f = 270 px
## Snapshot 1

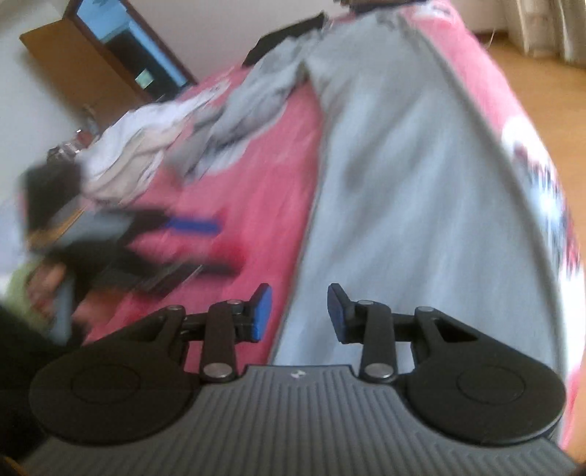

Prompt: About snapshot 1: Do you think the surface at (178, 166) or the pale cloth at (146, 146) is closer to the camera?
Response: the surface at (178, 166)

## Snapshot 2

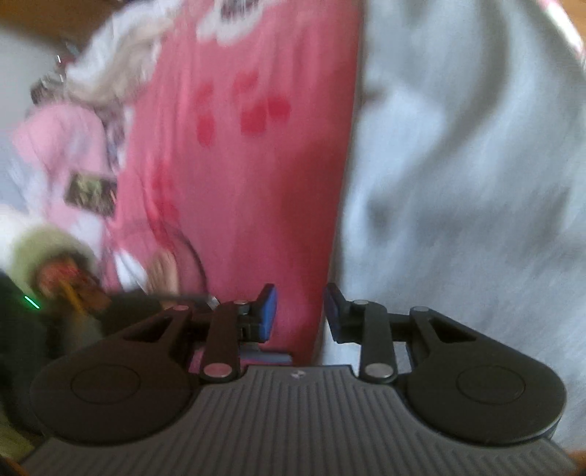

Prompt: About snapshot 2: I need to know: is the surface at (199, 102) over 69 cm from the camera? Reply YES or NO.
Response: NO

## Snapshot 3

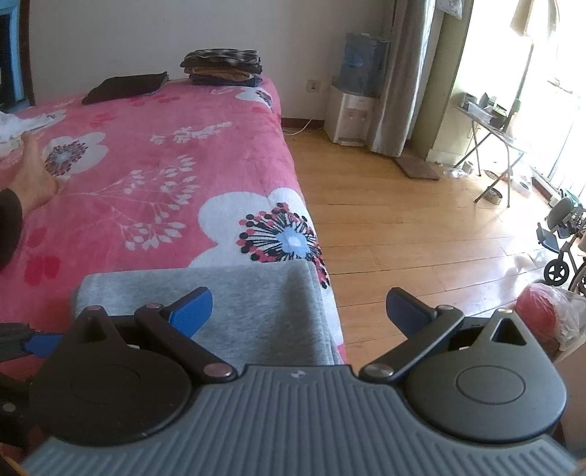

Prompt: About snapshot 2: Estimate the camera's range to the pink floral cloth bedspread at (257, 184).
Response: about 28.2 cm

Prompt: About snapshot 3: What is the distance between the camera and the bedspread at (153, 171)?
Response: about 38.6 cm

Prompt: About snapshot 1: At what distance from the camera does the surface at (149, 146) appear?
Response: about 64.9 cm

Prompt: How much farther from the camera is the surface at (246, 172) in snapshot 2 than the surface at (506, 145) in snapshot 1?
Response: 11.8 cm

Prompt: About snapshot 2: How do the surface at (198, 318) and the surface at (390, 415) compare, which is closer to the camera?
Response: the surface at (390, 415)

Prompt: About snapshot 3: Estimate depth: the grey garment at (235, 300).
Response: about 20.8 cm

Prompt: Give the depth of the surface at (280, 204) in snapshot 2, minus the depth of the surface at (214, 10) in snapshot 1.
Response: -119.1 cm

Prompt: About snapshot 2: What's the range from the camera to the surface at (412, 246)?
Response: about 19.4 cm

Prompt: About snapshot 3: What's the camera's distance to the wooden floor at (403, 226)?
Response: about 116.7 cm

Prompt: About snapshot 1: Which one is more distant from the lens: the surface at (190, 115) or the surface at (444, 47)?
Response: the surface at (190, 115)

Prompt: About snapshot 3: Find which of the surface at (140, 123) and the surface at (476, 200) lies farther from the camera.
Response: the surface at (476, 200)

